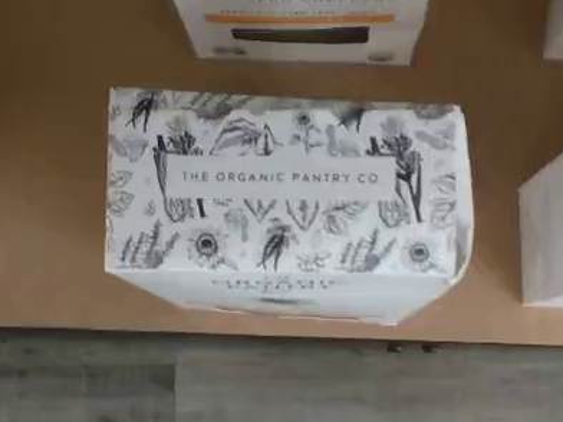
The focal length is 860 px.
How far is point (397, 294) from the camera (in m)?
0.332
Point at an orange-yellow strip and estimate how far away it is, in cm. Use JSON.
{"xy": [295, 19], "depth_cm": 42.3}
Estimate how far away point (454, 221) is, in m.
0.283
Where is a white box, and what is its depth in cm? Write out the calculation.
Pixel: (289, 203)
Edges: (106, 197), (473, 217)
Size in pixels = √((473 − 106)² + (217 − 197)²) = 368 px
Physical size ≈ 12.3 cm
Depth = focal length × physical size ÷ size in pixels = 860 × 12.3 ÷ 368 = 28.7 cm
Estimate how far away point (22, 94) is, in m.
0.492
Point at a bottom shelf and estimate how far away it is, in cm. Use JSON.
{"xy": [36, 145], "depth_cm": 48.8}
